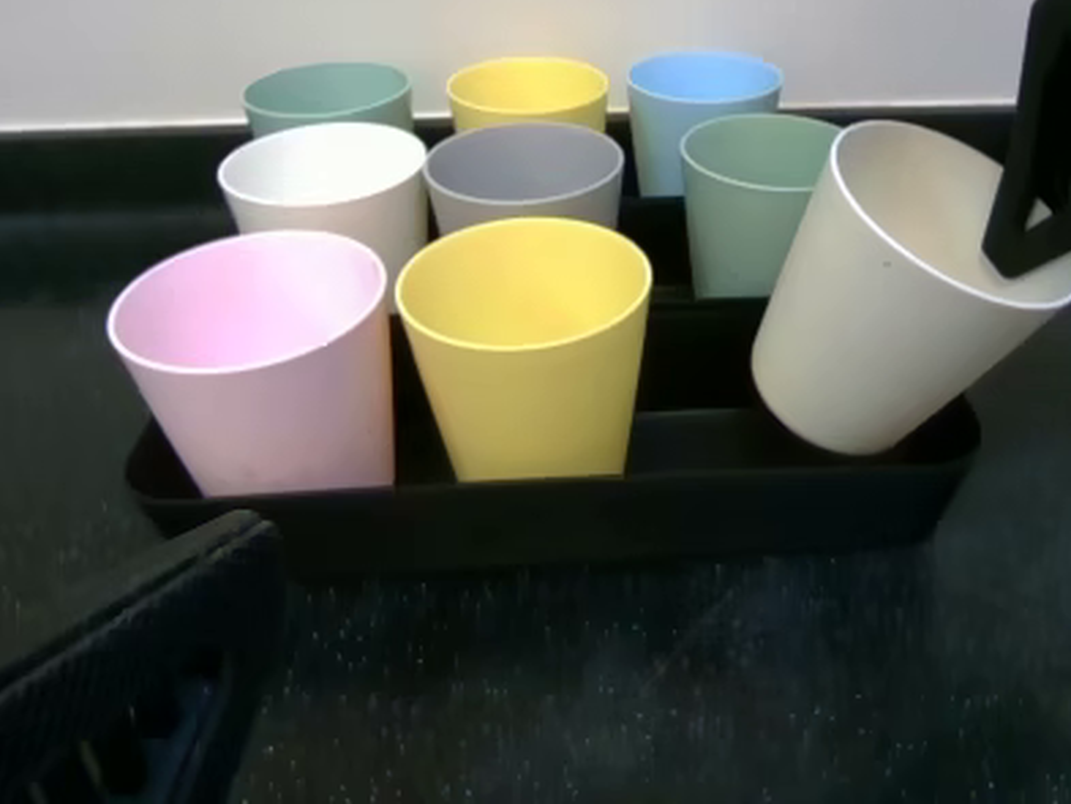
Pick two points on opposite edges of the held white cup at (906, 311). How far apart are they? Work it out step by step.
Physical size ≈ 6.9 cm
Endpoints: (809, 202), (972, 386)
Apparent size = √((972 - 809)² + (386 - 202)²) = 246 px
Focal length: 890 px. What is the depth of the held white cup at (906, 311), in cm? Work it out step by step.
Depth = focal length × physical size / apparent size = 890 × 6.9 / 246 = 25.0 cm
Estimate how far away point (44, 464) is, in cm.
32.3
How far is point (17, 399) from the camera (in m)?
0.354
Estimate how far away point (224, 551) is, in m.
0.096
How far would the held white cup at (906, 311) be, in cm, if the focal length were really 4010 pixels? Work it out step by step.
Depth = focal length × physical size / apparent size = 4010 × 6.9 / 246 = 112.5 cm
